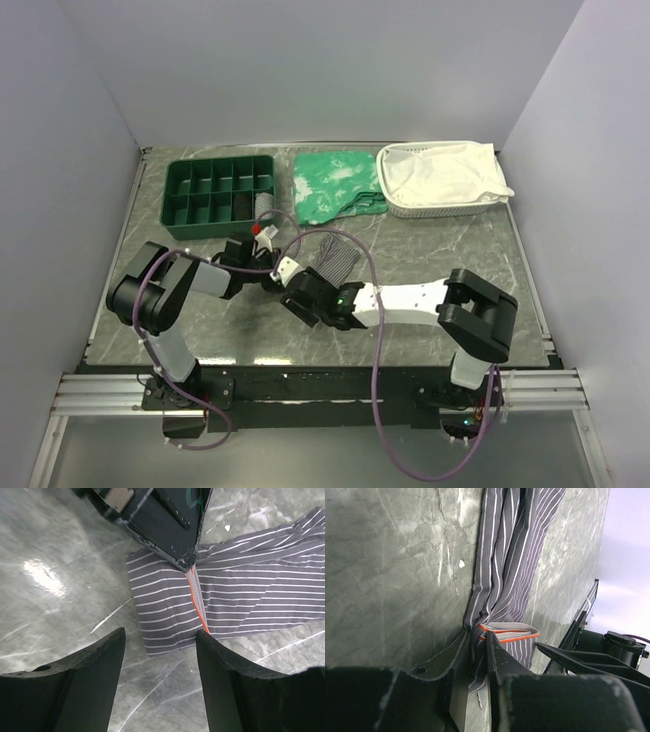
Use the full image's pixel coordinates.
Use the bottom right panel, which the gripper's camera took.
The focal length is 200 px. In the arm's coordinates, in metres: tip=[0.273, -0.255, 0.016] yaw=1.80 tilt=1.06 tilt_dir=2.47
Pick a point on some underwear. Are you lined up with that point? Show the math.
Underwear: at (503, 554)
Spot straight below the gripper: (478, 634)
Offset right in the picture ≈ 0.028 m
Offset up in the picture ≈ 0.058 m
Picture right, in the arm's axes = (cos(yaw), sin(yaw)) = (cos(1.80), sin(1.80)) = (-0.227, 0.974)
Picture up, in the arm's axes = (-sin(yaw), cos(yaw)) = (-0.974, -0.227)
Move = offset right × picture right + offset up × picture up = 0.028 × (-0.227, 0.974) + 0.058 × (-0.974, -0.227) = (-0.063, 0.014) m
Target = tip + move = (0.273, -0.255) + (-0.063, 0.014) = (0.210, -0.241) m
Distance to move = √((-0.063)² + 0.014²) = 0.065 m
Lined up (within 0.02 m)? 0.065 ≥ 0.02, so no
